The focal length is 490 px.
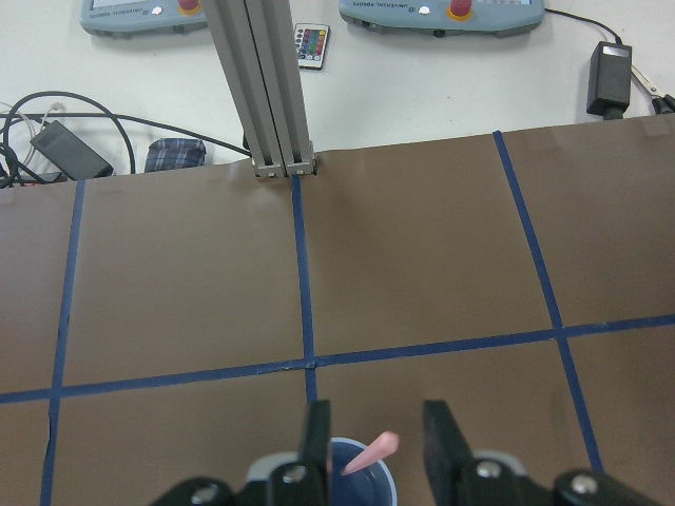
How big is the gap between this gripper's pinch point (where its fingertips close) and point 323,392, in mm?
307

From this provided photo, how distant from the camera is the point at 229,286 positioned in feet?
1.65

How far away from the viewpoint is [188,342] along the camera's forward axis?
48.0 cm

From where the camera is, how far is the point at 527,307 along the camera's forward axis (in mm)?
483

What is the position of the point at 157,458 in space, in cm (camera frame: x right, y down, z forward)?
(-16.8, 18.8, 43.8)

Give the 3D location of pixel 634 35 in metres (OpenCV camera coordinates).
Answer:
(0.424, -0.314, 0.707)

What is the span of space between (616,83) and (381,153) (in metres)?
0.35

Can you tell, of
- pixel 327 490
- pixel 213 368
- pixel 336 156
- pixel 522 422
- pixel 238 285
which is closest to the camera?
pixel 327 490

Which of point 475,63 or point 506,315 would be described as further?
point 475,63

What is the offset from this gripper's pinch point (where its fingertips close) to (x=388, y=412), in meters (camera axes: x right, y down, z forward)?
(0.030, 0.089, 0.287)

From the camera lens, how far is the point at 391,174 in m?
0.55

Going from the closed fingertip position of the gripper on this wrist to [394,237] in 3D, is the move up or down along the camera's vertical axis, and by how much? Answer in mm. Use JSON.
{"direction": "up", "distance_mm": 73}

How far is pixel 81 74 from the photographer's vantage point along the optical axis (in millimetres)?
713

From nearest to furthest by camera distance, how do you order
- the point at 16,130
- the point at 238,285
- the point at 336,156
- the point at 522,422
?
the point at 522,422 → the point at 238,285 → the point at 336,156 → the point at 16,130

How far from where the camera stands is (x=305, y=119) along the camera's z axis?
0.47m

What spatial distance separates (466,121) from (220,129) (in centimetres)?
33.3

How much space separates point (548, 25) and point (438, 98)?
218 millimetres

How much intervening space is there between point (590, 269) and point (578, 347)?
84 mm

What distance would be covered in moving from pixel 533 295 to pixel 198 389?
0.34 metres

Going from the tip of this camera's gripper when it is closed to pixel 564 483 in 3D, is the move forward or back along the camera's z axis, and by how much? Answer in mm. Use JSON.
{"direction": "back", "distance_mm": 53}

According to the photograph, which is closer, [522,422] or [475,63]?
[522,422]

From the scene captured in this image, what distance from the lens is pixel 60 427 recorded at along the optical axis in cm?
45.2

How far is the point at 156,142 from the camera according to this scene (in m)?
0.64

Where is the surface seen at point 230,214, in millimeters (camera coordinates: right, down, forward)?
(-124, -39, 536)

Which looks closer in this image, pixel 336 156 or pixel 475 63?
pixel 336 156

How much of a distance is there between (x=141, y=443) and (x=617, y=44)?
0.76m

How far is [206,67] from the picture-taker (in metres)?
0.71
